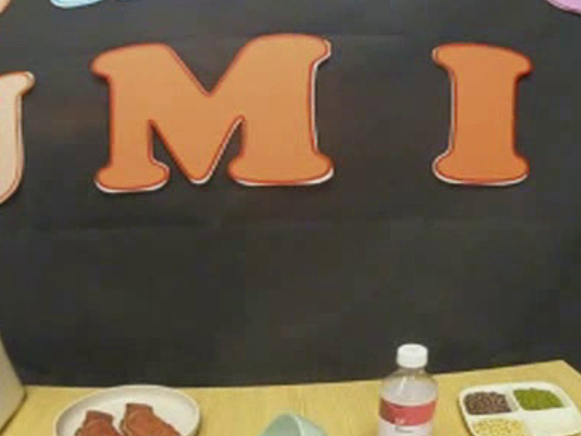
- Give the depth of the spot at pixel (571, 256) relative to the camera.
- About 77.6 cm.
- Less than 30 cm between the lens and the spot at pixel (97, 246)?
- no
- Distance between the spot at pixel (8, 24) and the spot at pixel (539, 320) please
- That's roughly 110.3 cm.
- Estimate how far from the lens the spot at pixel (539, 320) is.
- The spot at pixel (539, 320) sits about 80.3 cm away.
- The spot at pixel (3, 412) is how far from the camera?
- Roughly 57.6 cm from the viewpoint.
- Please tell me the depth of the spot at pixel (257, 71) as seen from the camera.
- About 70.9 cm.
